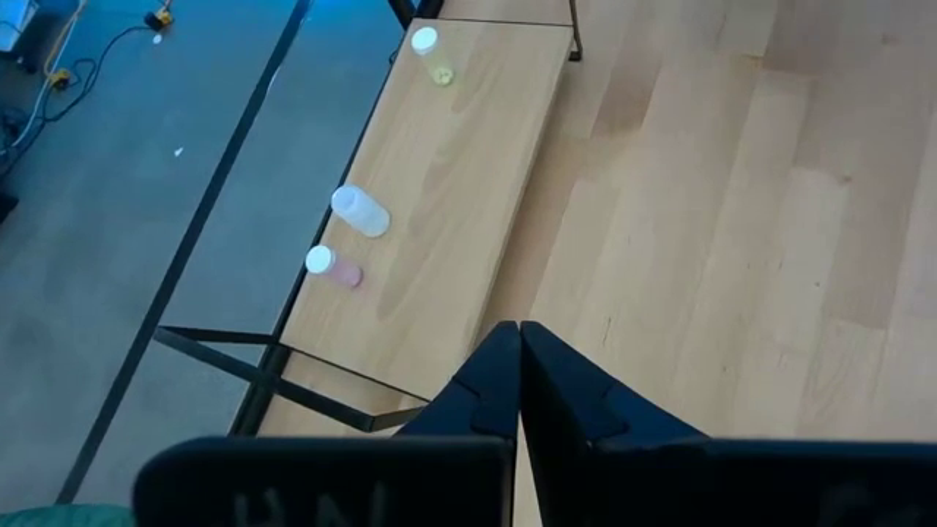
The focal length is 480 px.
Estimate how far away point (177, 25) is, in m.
2.271
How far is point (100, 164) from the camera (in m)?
2.151
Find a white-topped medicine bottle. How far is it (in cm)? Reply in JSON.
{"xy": [425, 41], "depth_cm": 46.7}
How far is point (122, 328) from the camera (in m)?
1.814
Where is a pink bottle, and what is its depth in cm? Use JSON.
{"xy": [324, 262], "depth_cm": 42.9}
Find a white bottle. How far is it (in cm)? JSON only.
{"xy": [356, 207], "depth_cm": 44.3}
